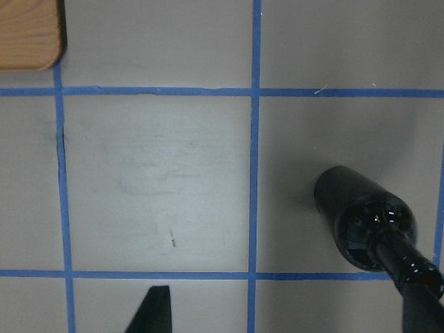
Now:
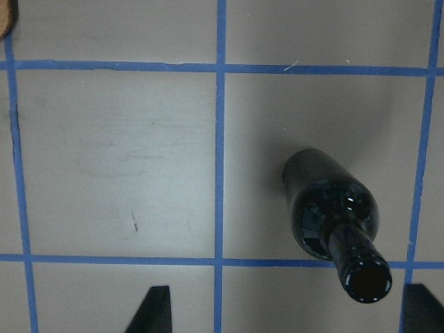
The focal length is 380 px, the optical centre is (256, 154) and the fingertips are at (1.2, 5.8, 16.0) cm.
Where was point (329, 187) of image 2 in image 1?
[369, 202]
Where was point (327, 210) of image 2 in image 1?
[372, 223]
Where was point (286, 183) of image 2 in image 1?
[319, 199]
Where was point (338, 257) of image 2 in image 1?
[391, 266]
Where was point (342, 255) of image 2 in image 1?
[396, 264]
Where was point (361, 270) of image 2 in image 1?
[417, 277]
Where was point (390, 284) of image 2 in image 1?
[443, 288]
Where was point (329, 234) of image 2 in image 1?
[375, 246]
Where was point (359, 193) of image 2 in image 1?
[399, 207]
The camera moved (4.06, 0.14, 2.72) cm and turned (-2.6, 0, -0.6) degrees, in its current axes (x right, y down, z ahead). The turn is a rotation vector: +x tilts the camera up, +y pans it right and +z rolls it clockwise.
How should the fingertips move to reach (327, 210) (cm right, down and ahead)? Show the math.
Same point in image 1: (372, 223)
Lens distortion: small
With the camera's turn undone = (372, 223) rotated by (2.6, 0, 0.6) degrees = (371, 207)
Shift in x = 371 - 327 = 44 px
Pixels from centre = 371 - 256 = 115 px
Depth = (focal length * move right - pixels from centre * move ahead) / shift = (380 * 4.06 - 115 * 2.72) / 44 = (1542.8 - 312.8) / 44 = 1230 / 44 = 28.0 cm
Right of the camera = (x - centre x) * depth / focal length = (327 - 256) * 28.0 / 380 = 5.2 cm
Down from the camera = (y - centre y) * depth / focal length = (210 - 154) * 28.0 / 380 = 4.1 cm
From the fingertips = (right, down, depth) - fingertips = (5.2, 4.1, 28.0) - (1.2, 5.8, 16.0) = (4.0, -1.7, 12.0) cm
If I closed now, would that point be between the fingertips? no
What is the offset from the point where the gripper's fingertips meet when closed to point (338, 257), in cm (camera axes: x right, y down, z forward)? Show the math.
Same point in image 1: (391, 266)
Lens distortion: small
With the camera's turn undone = (391, 266) rotated by (2.6, 0, 0.6) degrees = (388, 249)
Shift in x = 388 - 338 = 50 px
Pixels from centre = 388 - 256 = 132 px
Depth = (focal length * move right - pixels from centre * move ahead) / shift = (380 * 4.06 - 132 * 2.72) / 50 = (1542.8 - 359.04) / 50 = 1183.76 / 50 = 23.7 cm
Right of the camera = (x - centre x) * depth / focal length = (338 - 256) * 23.7 / 380 = 5.1 cm
Down from the camera = (y - centre y) * depth / focal length = (257 - 154) * 23.7 / 380 = 6.4 cm
From the fingertips = (right, down, depth) - fingertips = (5.1, 6.4, 23.7) - (1.2, 5.8, 16.0) = (3.9, 0.6, 7.7) cm
If I closed now, would that point be between the fingertips? no
